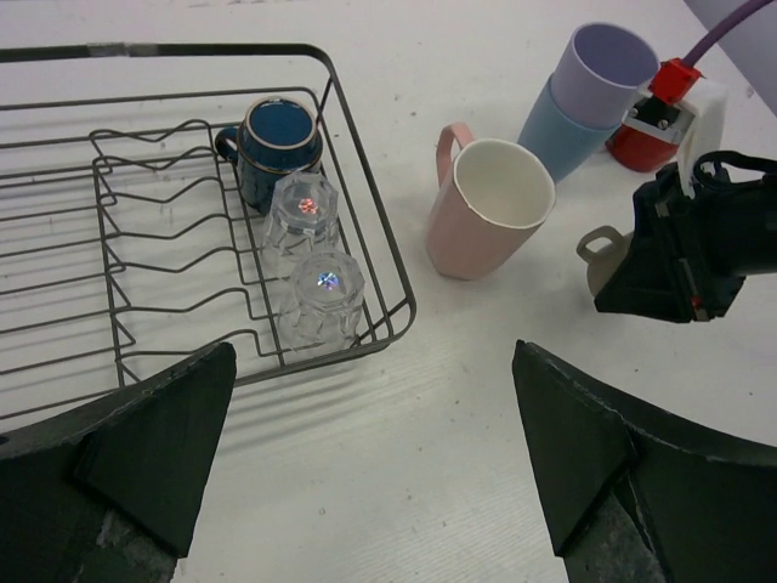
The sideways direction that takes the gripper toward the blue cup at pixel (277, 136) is left.
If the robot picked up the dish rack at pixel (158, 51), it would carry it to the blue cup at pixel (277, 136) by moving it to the right in the frame.
